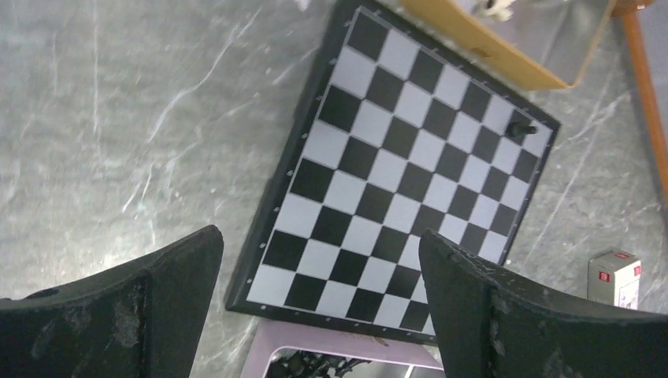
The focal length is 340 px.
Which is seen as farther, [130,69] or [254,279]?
[254,279]

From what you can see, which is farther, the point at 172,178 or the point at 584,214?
the point at 584,214

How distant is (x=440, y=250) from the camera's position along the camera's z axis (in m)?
0.118

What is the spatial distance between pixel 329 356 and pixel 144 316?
10.63 inches

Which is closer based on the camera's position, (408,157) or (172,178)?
(172,178)

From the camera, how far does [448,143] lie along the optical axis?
0.324 m

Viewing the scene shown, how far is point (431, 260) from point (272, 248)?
176 mm

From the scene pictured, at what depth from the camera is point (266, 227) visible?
0.903 feet

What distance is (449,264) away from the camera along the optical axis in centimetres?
10.9

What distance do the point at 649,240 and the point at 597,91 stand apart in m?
0.272

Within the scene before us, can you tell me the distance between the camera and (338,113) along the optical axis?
0.915ft

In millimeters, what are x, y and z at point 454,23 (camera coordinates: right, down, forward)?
(103, -142, 286)

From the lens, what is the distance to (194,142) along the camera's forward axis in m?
0.259

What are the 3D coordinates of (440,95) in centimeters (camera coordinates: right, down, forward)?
(9.9, -8.8, 31.1)

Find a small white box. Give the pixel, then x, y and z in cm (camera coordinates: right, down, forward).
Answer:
(615, 276), at (36.9, 11.1, 43.9)

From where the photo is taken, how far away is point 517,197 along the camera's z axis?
0.370 m

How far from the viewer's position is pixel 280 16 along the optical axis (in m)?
0.264

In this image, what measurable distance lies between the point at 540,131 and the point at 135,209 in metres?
0.398
